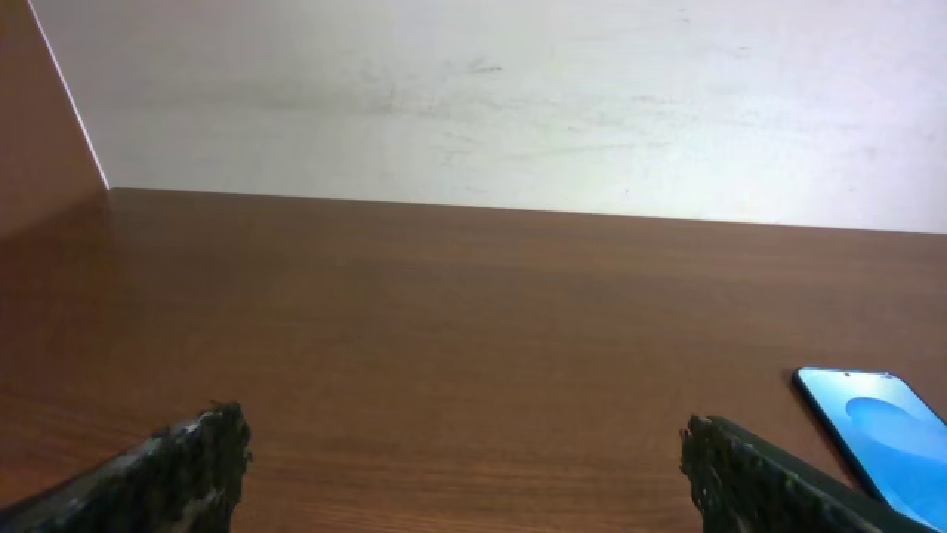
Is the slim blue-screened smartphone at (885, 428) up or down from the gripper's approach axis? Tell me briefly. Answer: The gripper should go down.
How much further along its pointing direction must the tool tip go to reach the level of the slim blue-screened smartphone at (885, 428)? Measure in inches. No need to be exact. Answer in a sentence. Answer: Counting only the direction the gripper points, the slim blue-screened smartphone at (885, 428) is ahead of the jaw tips by 6 in.
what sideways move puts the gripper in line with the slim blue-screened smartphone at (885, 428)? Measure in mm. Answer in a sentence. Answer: Seen from the wrist camera, the slim blue-screened smartphone at (885, 428) is offset from the fingertips by 267 mm right.
